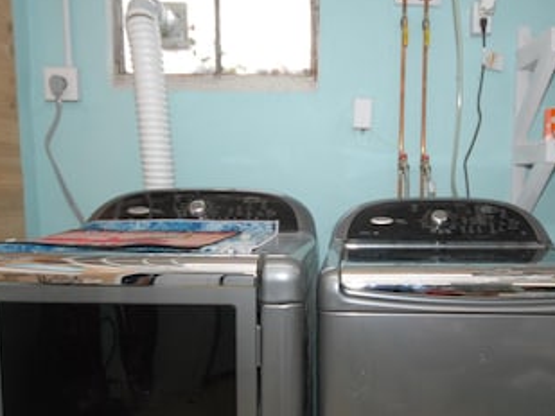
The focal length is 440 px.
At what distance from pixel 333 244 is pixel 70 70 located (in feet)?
3.95

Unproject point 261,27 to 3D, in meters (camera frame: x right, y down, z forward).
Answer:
(-0.05, -0.69, 1.75)

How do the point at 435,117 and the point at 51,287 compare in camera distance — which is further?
the point at 435,117

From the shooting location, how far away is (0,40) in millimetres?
1663

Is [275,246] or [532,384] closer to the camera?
[532,384]

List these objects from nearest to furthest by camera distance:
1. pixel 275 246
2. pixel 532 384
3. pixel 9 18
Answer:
pixel 532 384, pixel 275 246, pixel 9 18

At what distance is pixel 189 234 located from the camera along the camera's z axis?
3.67ft

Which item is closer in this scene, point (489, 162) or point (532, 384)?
point (532, 384)

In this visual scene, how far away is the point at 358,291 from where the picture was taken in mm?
840

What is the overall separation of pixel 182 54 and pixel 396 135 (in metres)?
0.88

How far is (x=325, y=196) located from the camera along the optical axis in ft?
5.52

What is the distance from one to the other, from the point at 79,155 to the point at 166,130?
413mm

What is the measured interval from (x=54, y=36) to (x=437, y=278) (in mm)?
1660

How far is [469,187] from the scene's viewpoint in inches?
63.8

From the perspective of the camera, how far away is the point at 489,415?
813 mm

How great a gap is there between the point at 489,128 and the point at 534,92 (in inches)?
8.6

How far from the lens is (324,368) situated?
853mm

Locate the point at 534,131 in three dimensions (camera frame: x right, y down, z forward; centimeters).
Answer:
(100, -29, 163)

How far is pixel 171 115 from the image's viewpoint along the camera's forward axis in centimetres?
173

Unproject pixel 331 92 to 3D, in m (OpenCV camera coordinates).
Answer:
(0.21, -0.43, 1.66)

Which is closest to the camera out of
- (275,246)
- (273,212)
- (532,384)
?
(532,384)

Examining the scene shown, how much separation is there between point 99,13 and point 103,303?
1306 mm

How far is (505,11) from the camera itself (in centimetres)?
159
